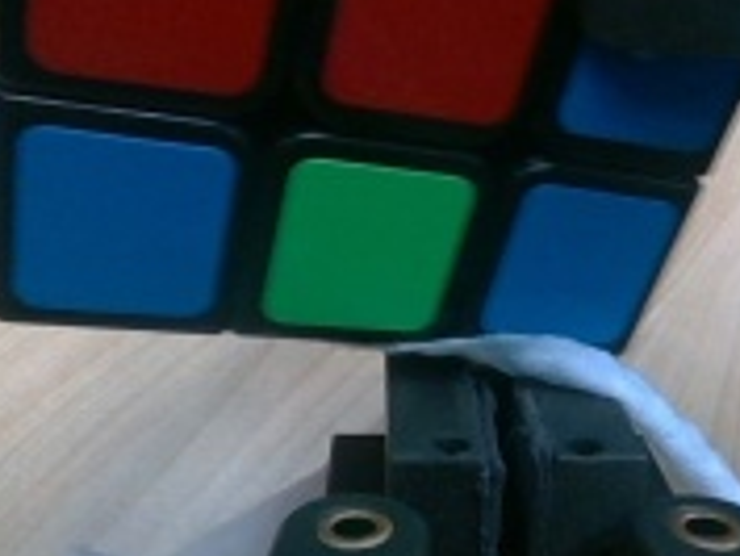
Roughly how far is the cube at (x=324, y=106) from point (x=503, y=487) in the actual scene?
Roughly 2.2 inches.
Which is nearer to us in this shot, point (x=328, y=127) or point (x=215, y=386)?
Point (x=328, y=127).
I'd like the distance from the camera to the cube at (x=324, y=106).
Roughly 2.2 inches.
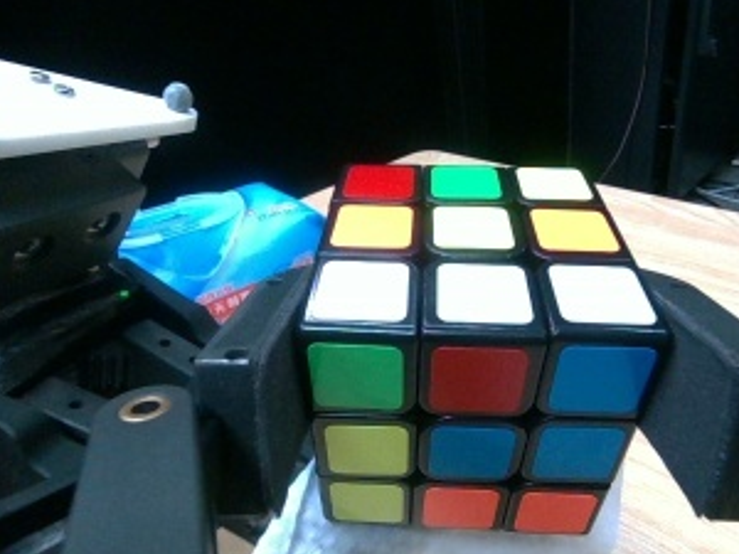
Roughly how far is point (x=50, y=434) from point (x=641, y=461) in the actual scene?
Roughly 9.2 inches.
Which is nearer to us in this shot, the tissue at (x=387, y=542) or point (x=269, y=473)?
Point (x=269, y=473).
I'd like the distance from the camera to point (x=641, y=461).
Roughly 9.4 inches.
